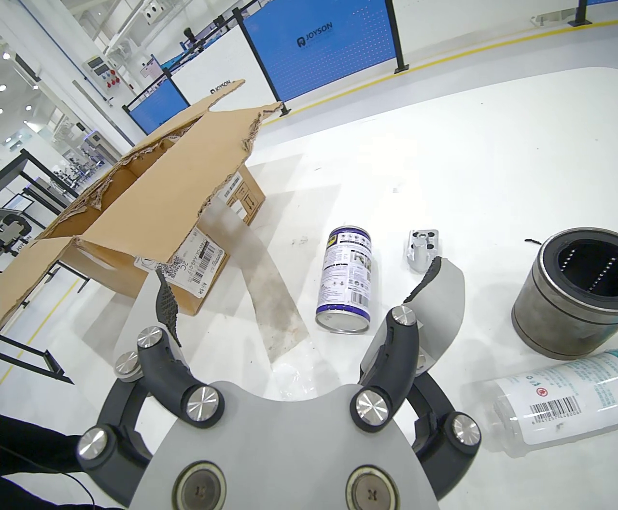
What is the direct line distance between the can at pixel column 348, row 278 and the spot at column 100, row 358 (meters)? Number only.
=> 0.418
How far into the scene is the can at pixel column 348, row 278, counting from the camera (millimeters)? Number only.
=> 197
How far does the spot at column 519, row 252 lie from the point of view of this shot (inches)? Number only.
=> 7.1
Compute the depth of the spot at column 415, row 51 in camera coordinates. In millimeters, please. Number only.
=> 2100
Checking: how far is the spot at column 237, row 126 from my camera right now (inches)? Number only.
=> 10.5
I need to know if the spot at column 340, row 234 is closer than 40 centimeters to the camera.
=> yes
